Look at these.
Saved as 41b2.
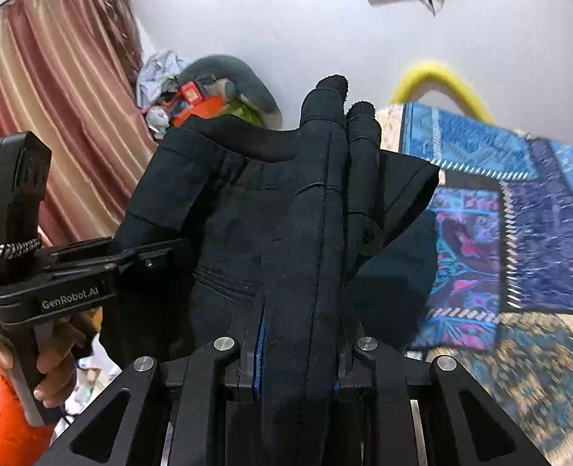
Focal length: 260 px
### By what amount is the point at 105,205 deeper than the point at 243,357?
118 cm

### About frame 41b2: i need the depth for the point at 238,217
17 cm

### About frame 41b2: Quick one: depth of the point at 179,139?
16 cm

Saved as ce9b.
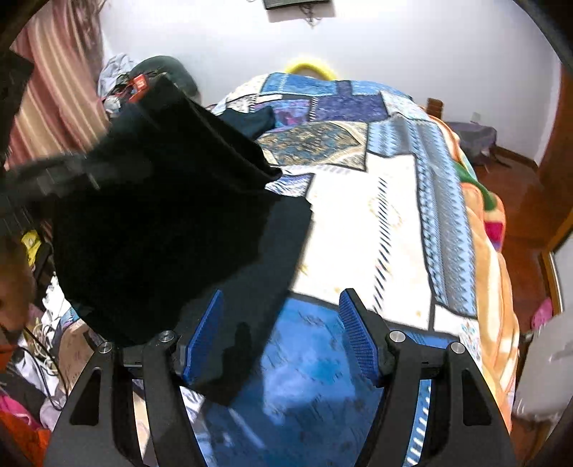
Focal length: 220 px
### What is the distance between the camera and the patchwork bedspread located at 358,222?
24 cm

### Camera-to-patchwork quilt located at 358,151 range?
35 cm

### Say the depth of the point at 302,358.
15 cm

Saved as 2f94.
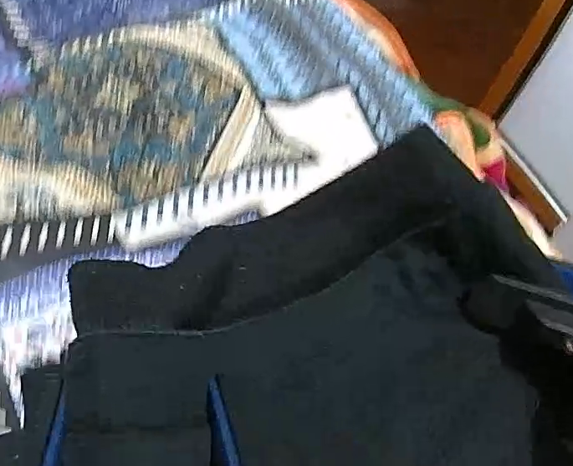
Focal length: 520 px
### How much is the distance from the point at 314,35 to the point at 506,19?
173 cm

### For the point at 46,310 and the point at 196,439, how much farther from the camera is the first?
7 cm

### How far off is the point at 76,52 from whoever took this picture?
35 cm

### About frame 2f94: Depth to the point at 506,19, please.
181 cm

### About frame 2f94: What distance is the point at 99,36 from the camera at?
38 cm

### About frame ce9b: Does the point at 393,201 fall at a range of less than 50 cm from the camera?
yes

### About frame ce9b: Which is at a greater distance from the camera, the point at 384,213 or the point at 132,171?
the point at 384,213

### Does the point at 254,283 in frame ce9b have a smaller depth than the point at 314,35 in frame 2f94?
yes

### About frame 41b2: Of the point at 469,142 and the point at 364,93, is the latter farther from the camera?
yes

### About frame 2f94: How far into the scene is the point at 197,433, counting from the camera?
15 cm

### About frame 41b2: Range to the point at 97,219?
123 cm

